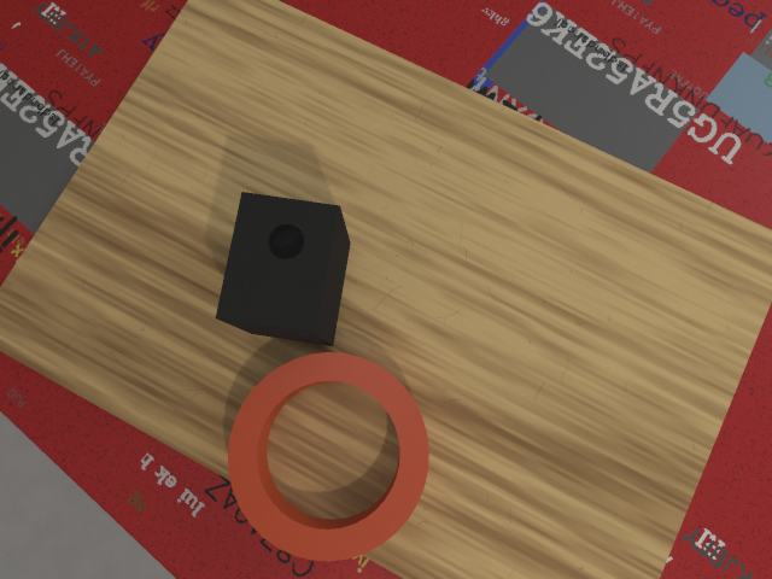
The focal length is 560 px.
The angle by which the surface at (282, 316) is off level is 0 deg.
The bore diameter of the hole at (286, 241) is 1.8 cm.
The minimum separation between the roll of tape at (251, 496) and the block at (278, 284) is 0.5 cm.
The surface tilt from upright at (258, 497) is 89 deg.
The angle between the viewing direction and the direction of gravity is 11 deg.
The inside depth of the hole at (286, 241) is 1.0 cm.
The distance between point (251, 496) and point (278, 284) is 11.6 cm.
